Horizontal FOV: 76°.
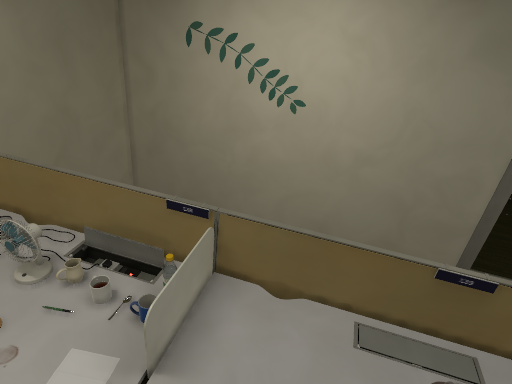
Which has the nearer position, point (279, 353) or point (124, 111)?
point (279, 353)

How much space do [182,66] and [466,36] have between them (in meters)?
2.118

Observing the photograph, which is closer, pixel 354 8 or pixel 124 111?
pixel 354 8

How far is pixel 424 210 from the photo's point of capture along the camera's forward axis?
2773 mm

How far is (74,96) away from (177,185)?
1243 millimetres

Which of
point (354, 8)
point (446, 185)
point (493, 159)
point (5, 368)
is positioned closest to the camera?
point (5, 368)

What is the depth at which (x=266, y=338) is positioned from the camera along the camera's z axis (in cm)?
135.2

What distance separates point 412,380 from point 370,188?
5.828 feet

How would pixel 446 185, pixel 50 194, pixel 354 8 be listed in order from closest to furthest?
pixel 50 194, pixel 354 8, pixel 446 185

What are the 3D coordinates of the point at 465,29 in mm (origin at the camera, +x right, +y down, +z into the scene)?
(1372, -1065, 2158)

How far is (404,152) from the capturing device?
2.611 metres

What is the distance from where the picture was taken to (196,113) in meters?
2.975

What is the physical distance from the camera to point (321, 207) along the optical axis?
3.036m

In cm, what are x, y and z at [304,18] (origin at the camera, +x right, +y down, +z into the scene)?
(35.3, -126.1, 239.5)

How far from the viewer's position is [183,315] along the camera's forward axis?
4.555 ft

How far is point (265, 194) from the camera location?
10.319 feet

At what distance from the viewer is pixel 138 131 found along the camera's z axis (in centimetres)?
323.9

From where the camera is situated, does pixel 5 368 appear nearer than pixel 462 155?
Yes

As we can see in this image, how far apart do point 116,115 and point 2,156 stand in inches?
53.95

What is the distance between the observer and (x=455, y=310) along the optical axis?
139.6 cm

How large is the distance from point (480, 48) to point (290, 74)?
4.209 ft

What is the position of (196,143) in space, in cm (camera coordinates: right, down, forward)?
(-56.2, -45.8, 311.3)

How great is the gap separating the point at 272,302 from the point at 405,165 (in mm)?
1754
